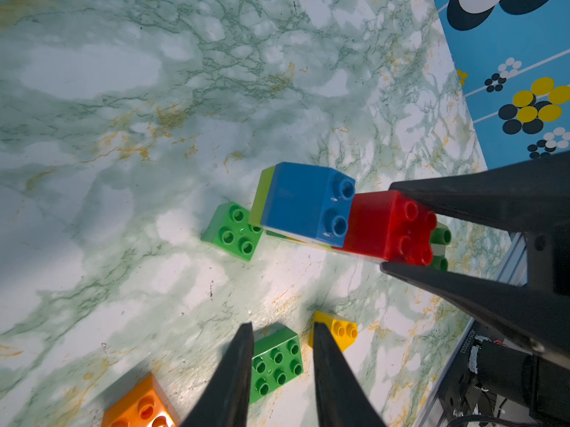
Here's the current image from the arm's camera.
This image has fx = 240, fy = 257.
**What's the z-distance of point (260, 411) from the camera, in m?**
0.218

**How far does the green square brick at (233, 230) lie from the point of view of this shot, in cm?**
17.3

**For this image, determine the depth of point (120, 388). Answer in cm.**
16.7

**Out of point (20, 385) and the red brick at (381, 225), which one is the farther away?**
point (20, 385)

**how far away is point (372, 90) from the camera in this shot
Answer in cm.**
32.0

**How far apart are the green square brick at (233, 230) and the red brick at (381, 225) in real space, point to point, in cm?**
10.0

